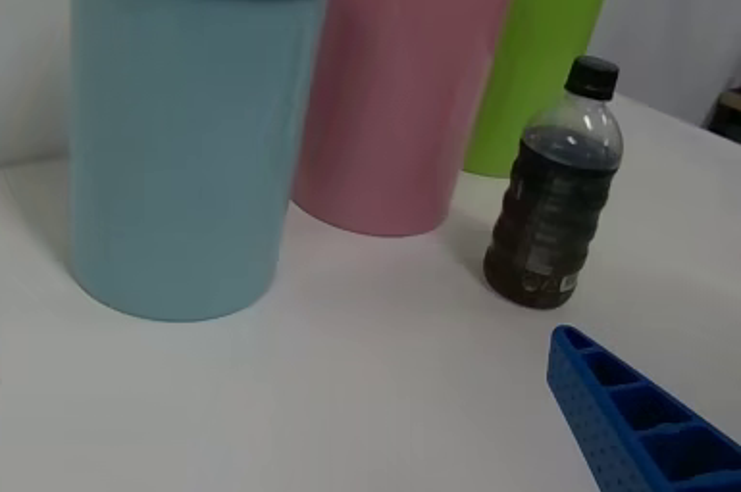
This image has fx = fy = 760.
how long the bottle is?

It comes to about 169 mm.

Hey, how wide's the bottle?

Maybe 60 mm.

Could you estimate how far the bottle is from the camera?

Estimated at 470 mm.

